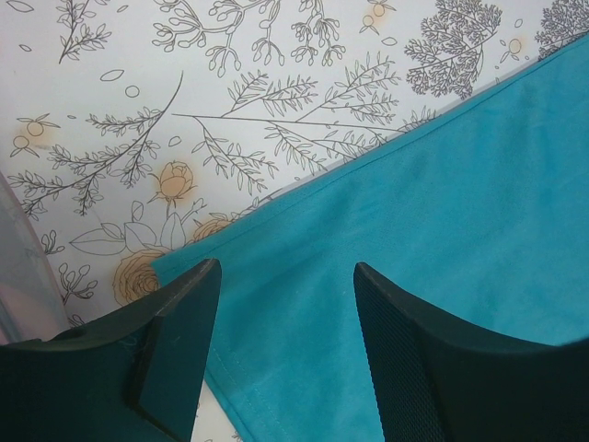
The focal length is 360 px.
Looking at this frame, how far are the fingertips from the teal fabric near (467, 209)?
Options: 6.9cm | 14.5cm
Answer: 14.5cm
